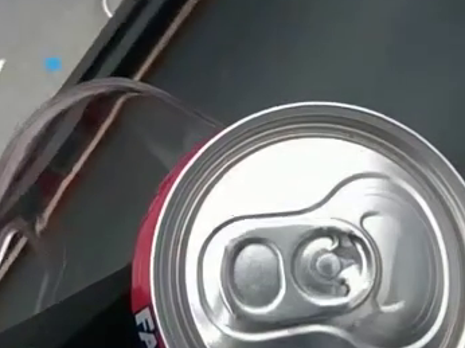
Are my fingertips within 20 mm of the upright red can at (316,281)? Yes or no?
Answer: No
